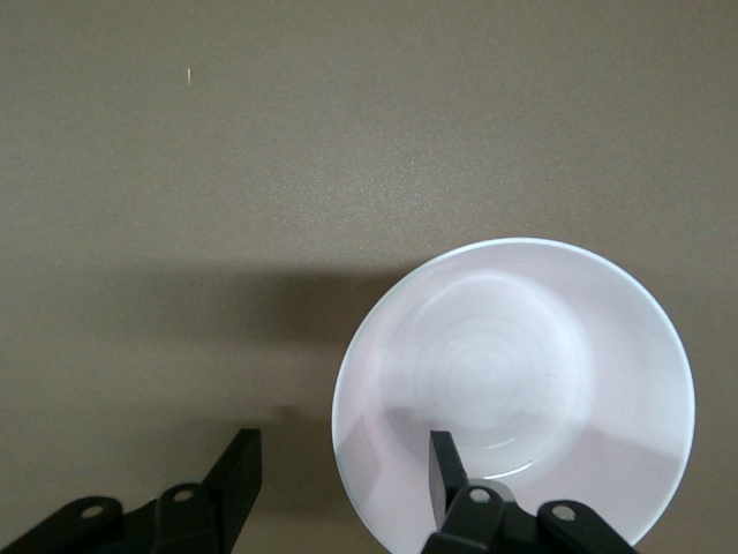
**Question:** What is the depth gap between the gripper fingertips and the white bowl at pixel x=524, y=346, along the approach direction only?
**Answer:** That'd be 2.6 centimeters.

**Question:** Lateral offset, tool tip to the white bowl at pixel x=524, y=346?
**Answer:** 7.4 centimeters to the right, roughly.

